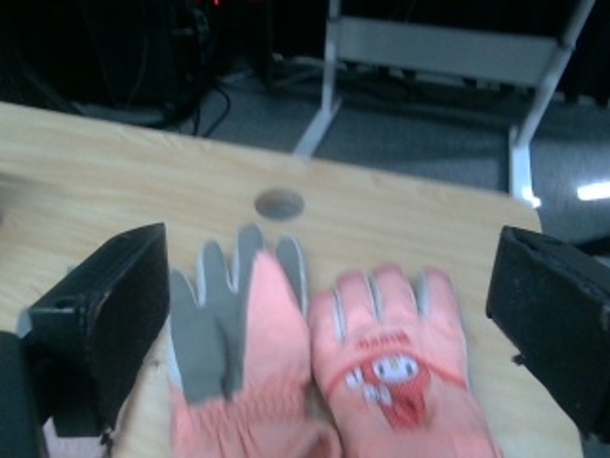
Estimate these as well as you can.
**distance camera the surface at <450, 69>
Reply in plain English.**
145 centimetres or so.

**How far is the surface at <86, 180> from me, looking through this camera? Reply in plain English.**
Approximately 44 centimetres.

**how much farther is the surface at <256, 37> compared to the surface at <467, 159>
Reply in plain English.**
The surface at <256, 37> is 30 centimetres farther back.

**Is the surface at <382, 270> less than 70 centimetres from the camera? Write 1 for yes and 0 for no.**
1

